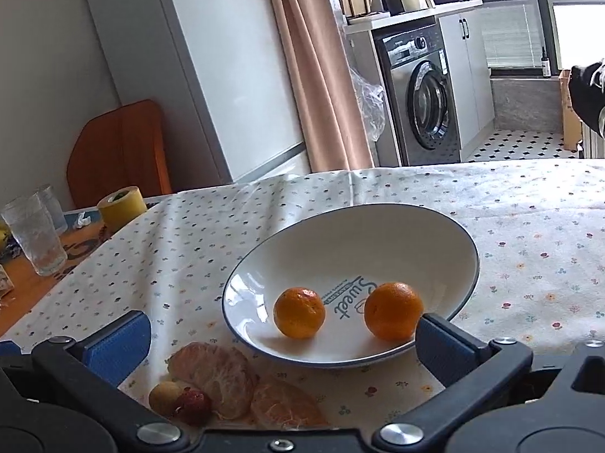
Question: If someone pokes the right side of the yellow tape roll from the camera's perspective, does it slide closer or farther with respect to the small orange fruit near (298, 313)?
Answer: farther

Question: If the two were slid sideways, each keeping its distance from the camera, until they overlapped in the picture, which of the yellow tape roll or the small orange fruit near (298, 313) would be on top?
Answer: the small orange fruit

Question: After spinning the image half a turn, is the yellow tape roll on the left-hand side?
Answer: no

